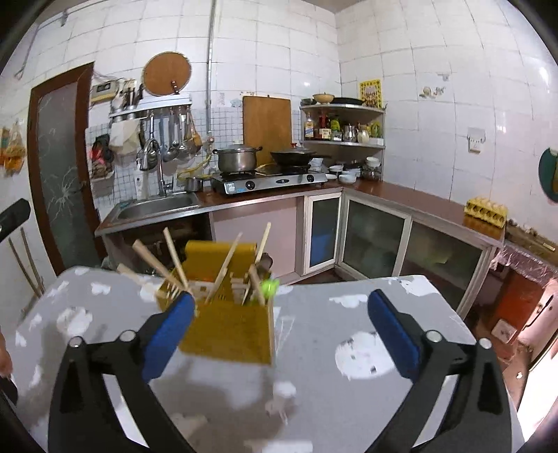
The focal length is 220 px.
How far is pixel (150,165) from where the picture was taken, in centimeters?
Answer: 123.2cm
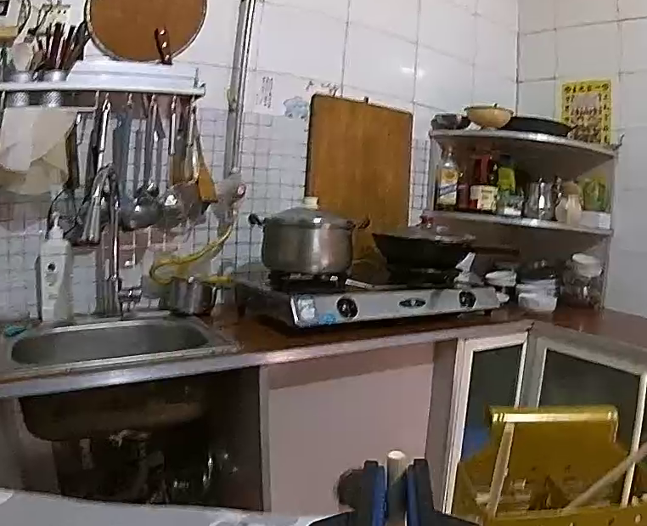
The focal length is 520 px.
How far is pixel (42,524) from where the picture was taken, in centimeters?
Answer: 40.0cm
